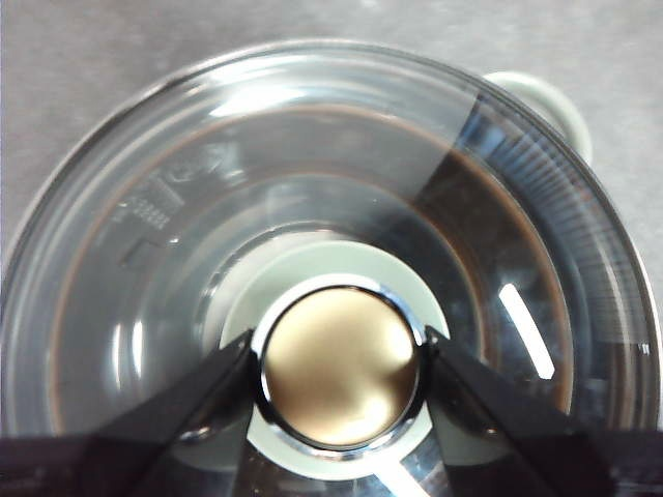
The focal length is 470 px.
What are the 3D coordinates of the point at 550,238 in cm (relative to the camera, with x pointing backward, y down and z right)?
(-17.3, -0.4, 7.7)

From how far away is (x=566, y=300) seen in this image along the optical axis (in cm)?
16.9

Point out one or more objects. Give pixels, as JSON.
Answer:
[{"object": "domed glass lid", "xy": [311, 207]}]

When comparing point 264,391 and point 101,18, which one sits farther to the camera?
point 101,18

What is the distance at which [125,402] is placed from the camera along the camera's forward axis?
0.571 ft

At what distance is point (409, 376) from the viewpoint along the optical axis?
0.100 meters

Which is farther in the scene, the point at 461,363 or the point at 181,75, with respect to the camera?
the point at 181,75

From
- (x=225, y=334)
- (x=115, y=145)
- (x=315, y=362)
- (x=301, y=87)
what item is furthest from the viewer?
(x=301, y=87)

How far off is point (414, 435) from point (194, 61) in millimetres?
314

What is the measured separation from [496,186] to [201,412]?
0.143 meters

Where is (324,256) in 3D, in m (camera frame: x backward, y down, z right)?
(-0.138, 0.002, -0.004)

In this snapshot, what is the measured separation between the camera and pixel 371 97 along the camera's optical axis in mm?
193

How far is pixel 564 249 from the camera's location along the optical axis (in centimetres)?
17.0

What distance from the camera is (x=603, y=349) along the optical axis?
6.23 inches

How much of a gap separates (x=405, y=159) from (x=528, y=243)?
0.061 metres

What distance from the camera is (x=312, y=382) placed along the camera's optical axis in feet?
0.323

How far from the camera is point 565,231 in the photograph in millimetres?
169

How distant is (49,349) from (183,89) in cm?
10.1
